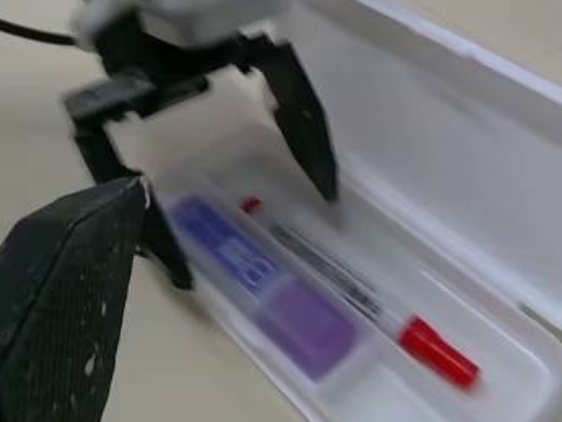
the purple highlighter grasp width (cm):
2.8
